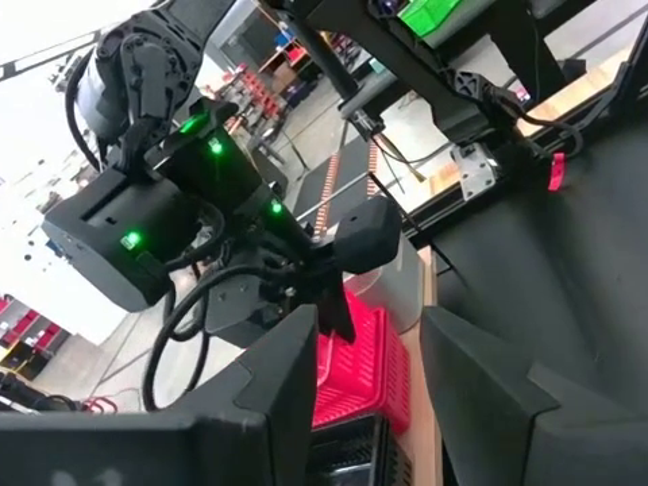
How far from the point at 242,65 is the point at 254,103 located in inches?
15.70

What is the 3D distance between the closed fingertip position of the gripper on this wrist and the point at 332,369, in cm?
26.8

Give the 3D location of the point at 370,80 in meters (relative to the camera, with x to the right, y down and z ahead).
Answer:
(0.109, -0.382, 1.030)

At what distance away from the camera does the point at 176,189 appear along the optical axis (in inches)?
10.87

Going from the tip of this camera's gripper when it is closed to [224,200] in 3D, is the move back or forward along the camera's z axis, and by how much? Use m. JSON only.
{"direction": "forward", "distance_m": 0.187}

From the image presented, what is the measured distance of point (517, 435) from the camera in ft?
0.199

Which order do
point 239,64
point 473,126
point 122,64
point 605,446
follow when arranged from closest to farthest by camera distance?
point 605,446 → point 122,64 → point 473,126 → point 239,64

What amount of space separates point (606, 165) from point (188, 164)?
462mm

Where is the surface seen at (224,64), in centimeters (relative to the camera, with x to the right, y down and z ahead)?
(-103.0, -185.7, 456.4)

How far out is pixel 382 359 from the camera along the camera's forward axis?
39.6cm

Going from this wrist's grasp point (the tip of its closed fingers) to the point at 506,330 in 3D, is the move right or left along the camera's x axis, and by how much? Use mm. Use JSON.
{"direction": "right", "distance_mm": 172}

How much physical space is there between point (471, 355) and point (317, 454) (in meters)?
0.375

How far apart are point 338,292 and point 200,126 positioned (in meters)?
0.165

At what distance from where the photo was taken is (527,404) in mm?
60

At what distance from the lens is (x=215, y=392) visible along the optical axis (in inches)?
2.52

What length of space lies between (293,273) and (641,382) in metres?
0.269

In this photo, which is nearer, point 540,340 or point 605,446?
point 605,446

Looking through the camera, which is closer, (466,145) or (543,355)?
(543,355)

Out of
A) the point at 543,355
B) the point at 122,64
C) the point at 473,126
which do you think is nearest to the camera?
the point at 122,64

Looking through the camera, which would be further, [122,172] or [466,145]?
[466,145]

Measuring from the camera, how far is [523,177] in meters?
0.581

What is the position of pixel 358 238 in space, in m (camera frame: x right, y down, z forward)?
(0.026, -0.003, 0.328)

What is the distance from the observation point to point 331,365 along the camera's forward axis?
36.4cm

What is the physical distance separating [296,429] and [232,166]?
0.803 feet

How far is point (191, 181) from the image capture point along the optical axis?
28.4 centimetres

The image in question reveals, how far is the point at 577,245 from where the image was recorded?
449 millimetres

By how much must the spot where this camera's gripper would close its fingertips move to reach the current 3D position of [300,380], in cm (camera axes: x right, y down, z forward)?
(-1.6, 0.4, -3.2)
